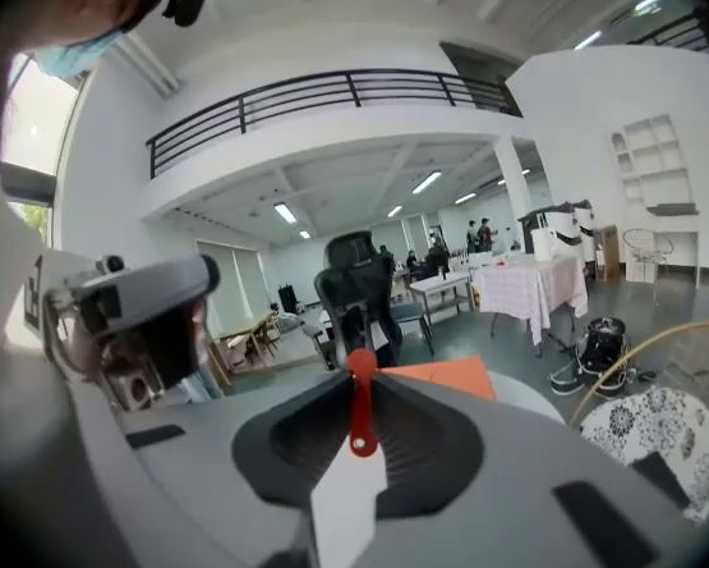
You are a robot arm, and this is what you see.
camera depth of the spot at pixel x=387, y=132	1.92 meters
distance from the spot at pixel x=419, y=287 to the spot at pixel x=528, y=197	2.22 meters
the spot at pixel x=438, y=324 z-depth	2.32 meters
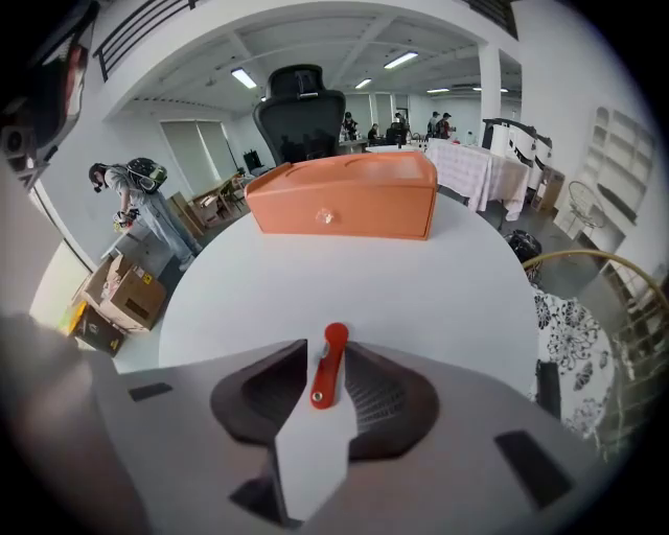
camera depth of the knife at x=325, y=377	0.10 meters
distance from the spot at pixel x=378, y=302 to the knife at x=325, y=377	0.07 meters
the spot at pixel x=367, y=269 z-depth	0.16 meters
